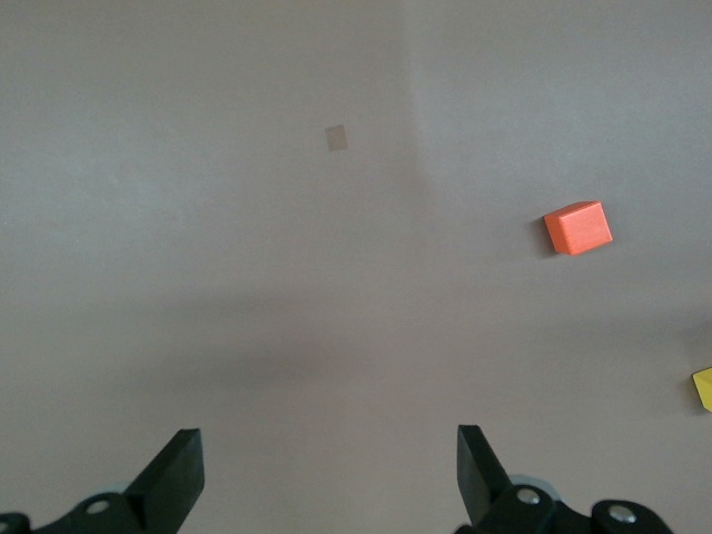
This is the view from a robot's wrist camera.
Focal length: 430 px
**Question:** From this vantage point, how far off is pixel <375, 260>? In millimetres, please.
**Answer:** 551 mm

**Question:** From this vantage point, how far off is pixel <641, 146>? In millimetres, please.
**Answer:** 514 mm

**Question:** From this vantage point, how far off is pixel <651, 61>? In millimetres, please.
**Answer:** 500 mm

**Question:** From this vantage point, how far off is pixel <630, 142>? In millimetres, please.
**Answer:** 514 mm

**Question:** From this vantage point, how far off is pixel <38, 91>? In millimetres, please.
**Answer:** 546 mm

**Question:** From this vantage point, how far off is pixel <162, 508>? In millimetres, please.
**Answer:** 121 mm

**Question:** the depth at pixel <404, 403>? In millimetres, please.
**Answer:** 575 mm

